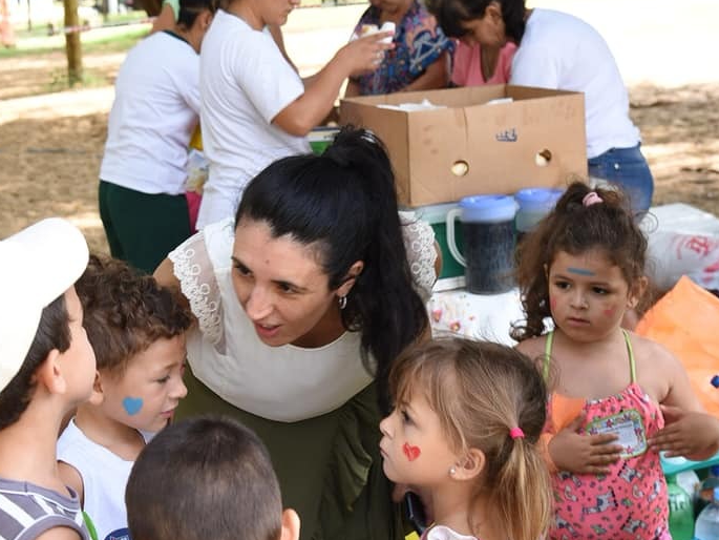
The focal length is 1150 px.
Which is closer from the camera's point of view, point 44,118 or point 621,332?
point 621,332

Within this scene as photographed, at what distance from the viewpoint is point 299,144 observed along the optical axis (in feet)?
12.0

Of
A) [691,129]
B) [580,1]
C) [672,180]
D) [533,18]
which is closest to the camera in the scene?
[533,18]

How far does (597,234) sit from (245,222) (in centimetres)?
79

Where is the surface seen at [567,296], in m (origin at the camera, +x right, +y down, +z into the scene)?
(0.45, 0.06, 2.49)

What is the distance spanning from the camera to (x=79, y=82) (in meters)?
14.3

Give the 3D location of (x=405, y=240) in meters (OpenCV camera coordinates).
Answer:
(0.10, -0.06, 2.45)

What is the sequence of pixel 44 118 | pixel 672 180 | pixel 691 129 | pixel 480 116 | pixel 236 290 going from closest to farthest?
pixel 236 290, pixel 480 116, pixel 672 180, pixel 691 129, pixel 44 118

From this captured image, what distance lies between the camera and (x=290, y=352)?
93.7 inches

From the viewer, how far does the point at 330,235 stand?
7.28 feet

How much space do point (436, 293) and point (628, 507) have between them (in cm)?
108

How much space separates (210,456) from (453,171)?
1.96 meters

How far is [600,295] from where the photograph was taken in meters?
2.49

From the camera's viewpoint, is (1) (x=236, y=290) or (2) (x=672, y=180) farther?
(2) (x=672, y=180)

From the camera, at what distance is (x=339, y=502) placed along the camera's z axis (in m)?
2.52

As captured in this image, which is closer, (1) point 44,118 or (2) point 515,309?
(2) point 515,309

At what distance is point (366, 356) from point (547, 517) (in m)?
0.58

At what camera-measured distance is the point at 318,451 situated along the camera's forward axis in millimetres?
2510

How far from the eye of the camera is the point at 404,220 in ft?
8.21

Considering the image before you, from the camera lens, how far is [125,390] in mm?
2172

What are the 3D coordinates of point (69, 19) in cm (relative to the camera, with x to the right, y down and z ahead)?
(-331, -286, 1306)

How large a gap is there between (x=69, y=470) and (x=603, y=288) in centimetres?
120

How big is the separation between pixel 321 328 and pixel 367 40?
1.39m
